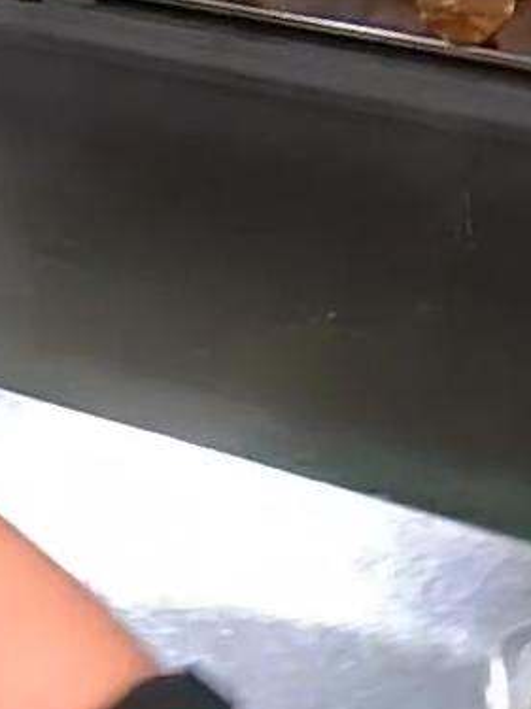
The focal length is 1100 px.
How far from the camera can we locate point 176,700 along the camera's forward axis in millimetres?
322

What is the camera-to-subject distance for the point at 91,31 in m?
0.999

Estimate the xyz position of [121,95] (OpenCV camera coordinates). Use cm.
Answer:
(-12.8, -23.2, 96.3)

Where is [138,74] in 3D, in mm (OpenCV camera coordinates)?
(-114, -252, 967)

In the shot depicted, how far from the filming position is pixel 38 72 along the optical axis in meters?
0.978

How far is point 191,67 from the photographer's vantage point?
0.947 meters

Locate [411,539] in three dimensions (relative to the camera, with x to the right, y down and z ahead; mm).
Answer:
(74, 92, 568)

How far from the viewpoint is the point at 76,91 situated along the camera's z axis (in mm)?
973

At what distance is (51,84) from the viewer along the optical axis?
38.35 inches

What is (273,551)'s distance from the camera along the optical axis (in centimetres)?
58.3

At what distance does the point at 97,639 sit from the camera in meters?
0.338

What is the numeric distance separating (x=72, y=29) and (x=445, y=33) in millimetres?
346

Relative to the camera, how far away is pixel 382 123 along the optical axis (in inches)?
34.48
